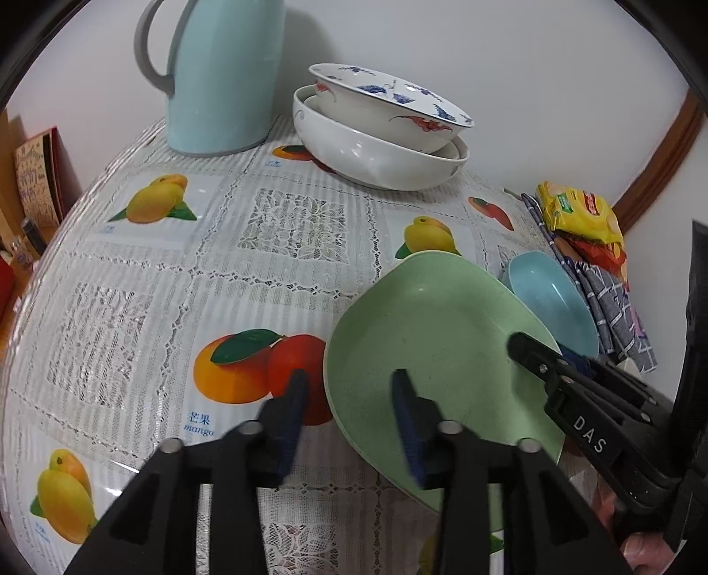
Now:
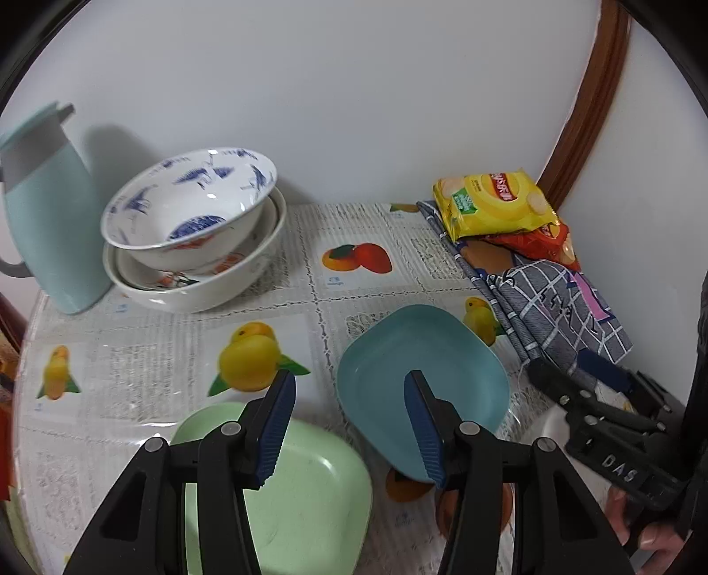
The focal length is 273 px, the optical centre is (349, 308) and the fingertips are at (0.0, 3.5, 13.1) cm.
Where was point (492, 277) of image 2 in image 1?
[580, 263]
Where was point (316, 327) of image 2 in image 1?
[477, 241]
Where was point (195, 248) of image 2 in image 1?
[423, 129]
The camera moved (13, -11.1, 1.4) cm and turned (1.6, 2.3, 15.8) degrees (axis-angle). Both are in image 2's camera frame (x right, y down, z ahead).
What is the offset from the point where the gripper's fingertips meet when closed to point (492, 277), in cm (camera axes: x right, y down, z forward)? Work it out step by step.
Same point in image 1: (580, 263)
Lens distortion: too large to triangulate
Estimated depth ≈ 29.3 cm
Right of the camera ≈ 17.2 cm
Down from the camera ≈ -3.7 cm
From the fingertips = (right, down, depth) - fingertips = (17.2, -3.7, 29.3) - (0.0, 3.5, 13.1) = (17.2, -7.2, 16.2) cm
Is that point where the fingertips would close? no
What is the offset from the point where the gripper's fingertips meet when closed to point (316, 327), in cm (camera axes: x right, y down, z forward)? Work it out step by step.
Same point in image 1: (477, 241)
Lens distortion: too large to triangulate
Estimated depth ≈ 25.0 cm
Right of the camera = (x - centre x) · depth / focal length = (316 - 349) · 25.0 / 273 = -3.0 cm
Down from the camera = (y - centre y) · depth / focal length = (327 - 308) · 25.0 / 273 = 1.7 cm
From the fingertips = (right, down, depth) - fingertips = (-3.0, 1.7, 25.0) - (0.0, 3.5, 13.1) = (-3.0, -1.8, 11.9) cm
Is that point where the fingertips would close? no
